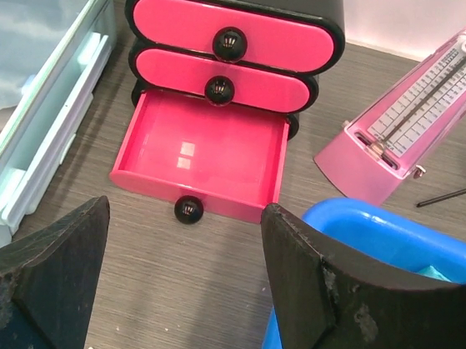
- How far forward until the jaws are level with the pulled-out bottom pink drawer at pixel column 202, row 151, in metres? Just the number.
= 0.203
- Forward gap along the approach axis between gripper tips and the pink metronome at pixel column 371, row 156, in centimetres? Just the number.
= 16.7
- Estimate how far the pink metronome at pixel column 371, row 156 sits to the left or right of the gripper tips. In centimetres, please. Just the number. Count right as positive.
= 19.1
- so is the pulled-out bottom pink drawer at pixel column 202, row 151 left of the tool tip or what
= Nope.
